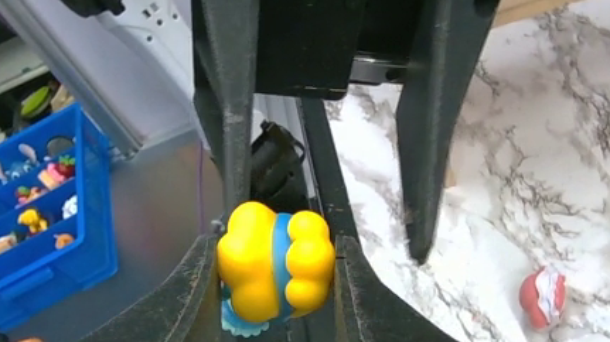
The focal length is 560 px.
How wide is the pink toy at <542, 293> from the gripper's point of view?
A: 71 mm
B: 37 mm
B
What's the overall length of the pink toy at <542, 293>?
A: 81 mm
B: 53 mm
B
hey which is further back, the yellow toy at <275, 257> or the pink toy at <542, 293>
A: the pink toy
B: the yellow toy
A
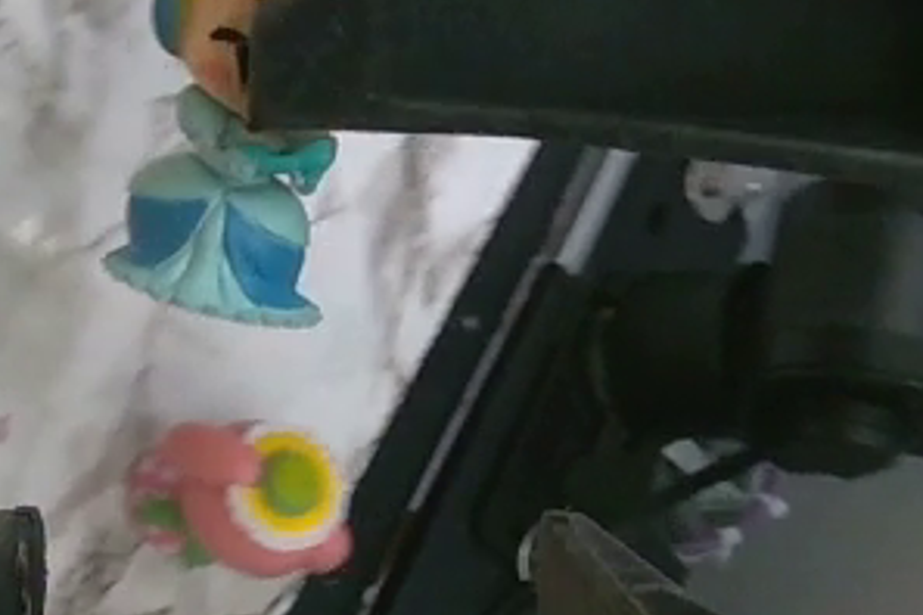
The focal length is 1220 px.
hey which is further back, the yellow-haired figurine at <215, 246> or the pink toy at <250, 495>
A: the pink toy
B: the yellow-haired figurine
A
